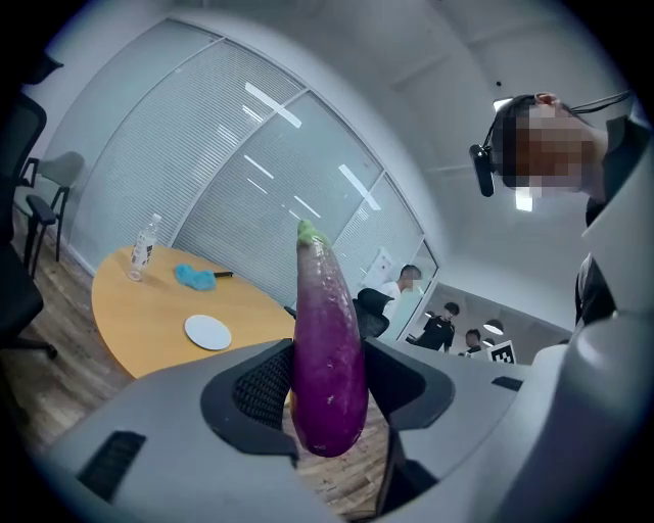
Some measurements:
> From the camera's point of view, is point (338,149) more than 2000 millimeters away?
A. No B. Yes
A.
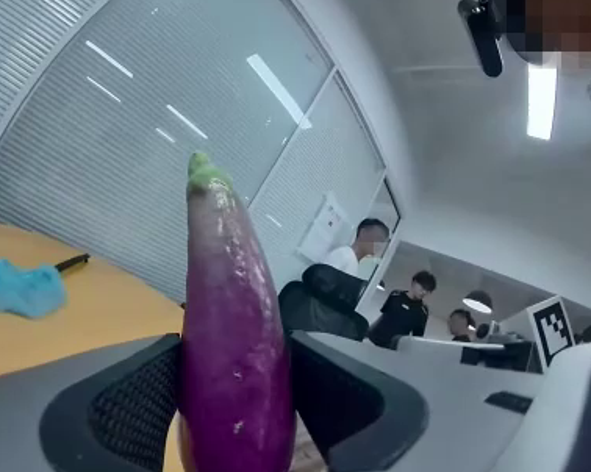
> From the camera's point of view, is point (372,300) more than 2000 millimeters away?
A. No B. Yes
B.
